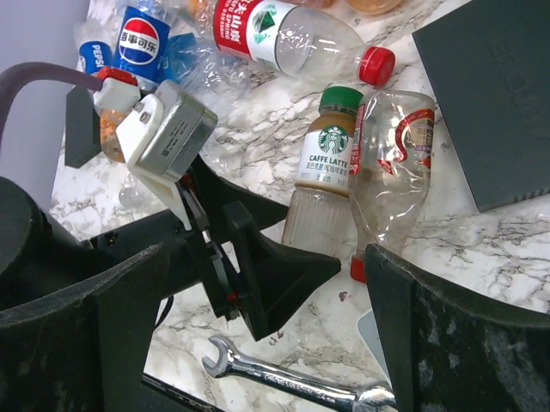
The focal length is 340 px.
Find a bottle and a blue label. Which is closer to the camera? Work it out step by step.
Bottle: at (394, 128), depth: about 24.8 cm
Blue label: at (143, 34), depth: about 40.5 cm
Compare the depths: 24.8 < 40.5
Closer to the camera: bottle
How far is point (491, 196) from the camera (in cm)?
23.1
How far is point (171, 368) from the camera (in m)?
0.41
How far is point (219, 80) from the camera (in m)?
0.45
